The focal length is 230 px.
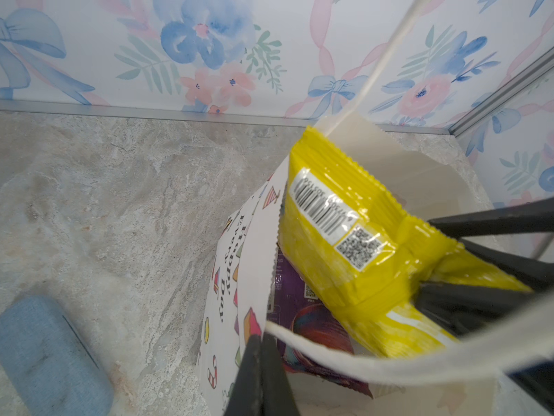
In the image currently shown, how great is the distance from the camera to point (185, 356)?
0.990 feet

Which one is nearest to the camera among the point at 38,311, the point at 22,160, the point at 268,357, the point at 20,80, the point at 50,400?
the point at 268,357

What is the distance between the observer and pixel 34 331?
23.7 cm

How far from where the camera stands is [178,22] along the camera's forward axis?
1.137 feet

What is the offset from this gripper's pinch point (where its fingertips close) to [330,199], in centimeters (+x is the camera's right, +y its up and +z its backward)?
(2.9, 5.6, -1.2)

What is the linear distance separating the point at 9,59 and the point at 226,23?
1.070 feet

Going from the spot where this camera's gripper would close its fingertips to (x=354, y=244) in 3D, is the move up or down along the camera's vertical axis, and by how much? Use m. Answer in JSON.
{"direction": "up", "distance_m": 0.037}

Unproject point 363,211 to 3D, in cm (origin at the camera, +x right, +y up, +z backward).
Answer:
(3.7, -0.2, -10.3)

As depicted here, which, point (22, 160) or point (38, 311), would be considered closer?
point (38, 311)

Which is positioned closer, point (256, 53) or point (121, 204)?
point (121, 204)

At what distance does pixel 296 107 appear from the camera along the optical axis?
0.555 m

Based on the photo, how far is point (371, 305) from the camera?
0.363 feet

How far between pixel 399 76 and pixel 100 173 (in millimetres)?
641

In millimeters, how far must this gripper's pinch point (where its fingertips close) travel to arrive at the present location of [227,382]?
37

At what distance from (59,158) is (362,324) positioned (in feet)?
1.519

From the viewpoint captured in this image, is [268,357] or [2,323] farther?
[2,323]

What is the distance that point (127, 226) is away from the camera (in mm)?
340

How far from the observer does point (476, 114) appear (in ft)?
2.441

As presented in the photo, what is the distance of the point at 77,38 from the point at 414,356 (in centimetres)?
51.5

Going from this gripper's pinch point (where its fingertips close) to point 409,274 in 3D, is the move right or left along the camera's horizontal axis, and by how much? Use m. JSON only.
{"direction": "right", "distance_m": 0.062}

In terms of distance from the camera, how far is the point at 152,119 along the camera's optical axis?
424 millimetres

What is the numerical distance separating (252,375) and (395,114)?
0.753 metres

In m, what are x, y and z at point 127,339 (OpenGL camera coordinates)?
(-0.193, -0.159, -0.288)

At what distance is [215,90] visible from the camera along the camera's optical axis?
0.463 m

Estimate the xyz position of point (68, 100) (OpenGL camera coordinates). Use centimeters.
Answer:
(-37.4, 18.1, -40.0)

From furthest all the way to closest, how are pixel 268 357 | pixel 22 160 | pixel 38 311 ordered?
pixel 22 160 > pixel 38 311 > pixel 268 357

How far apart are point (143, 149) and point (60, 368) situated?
303 millimetres
